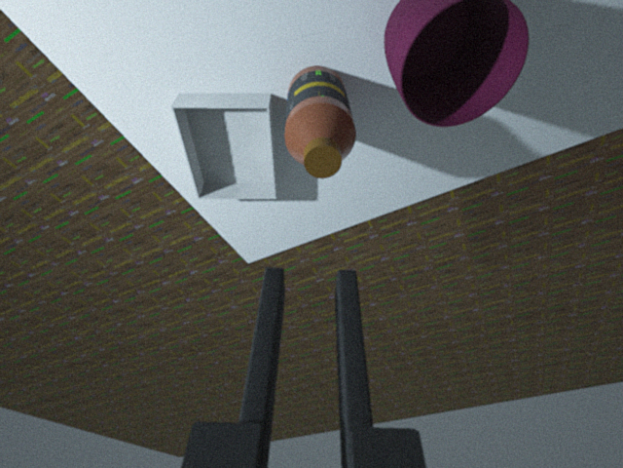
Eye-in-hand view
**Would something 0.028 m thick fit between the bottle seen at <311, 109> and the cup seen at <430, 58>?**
yes

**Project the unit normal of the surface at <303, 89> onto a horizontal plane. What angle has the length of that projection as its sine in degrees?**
around 90 deg

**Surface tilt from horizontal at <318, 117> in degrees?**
around 55 deg

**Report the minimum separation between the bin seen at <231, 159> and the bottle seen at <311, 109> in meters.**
around 0.017 m

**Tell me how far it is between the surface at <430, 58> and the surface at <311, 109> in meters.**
around 0.150 m

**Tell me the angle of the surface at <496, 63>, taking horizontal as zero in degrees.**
around 89 deg

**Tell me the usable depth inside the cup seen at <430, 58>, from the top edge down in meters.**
around 0.095 m

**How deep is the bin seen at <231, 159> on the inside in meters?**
around 0.031 m

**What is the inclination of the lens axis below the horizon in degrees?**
around 45 deg

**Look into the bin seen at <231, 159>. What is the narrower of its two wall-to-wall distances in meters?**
around 0.091 m

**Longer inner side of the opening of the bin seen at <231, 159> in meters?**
around 0.111 m

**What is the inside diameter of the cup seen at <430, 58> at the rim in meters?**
around 0.087 m

